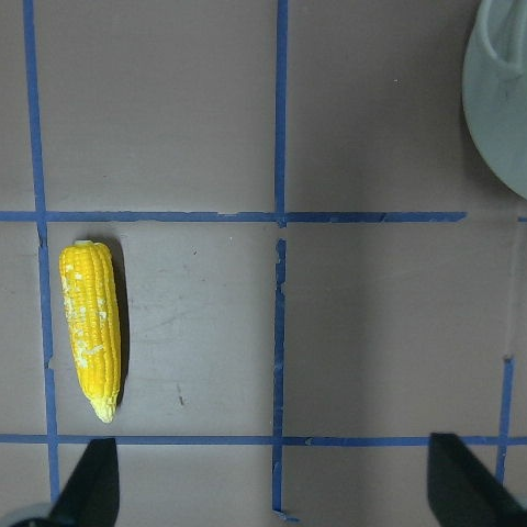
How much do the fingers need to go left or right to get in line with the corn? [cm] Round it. left 15 cm
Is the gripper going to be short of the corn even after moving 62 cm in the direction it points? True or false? false
